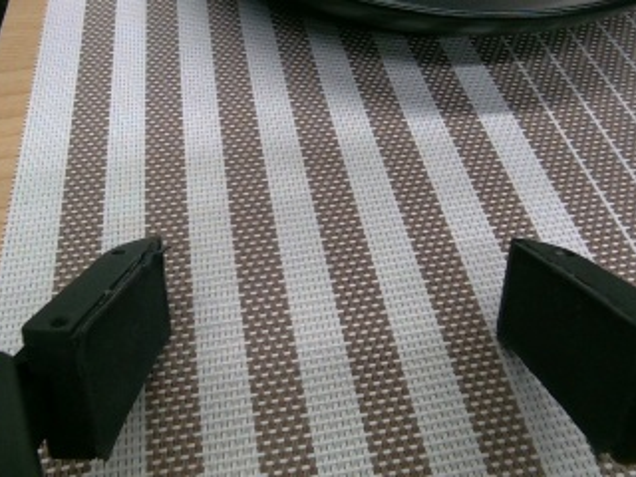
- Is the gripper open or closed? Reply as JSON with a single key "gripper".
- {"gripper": "open"}
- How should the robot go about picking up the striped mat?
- Clear what's on it, then pinch an edge.
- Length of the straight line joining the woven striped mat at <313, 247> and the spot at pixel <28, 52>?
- ~0.124 m
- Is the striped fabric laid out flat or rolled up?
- Laid out flat.
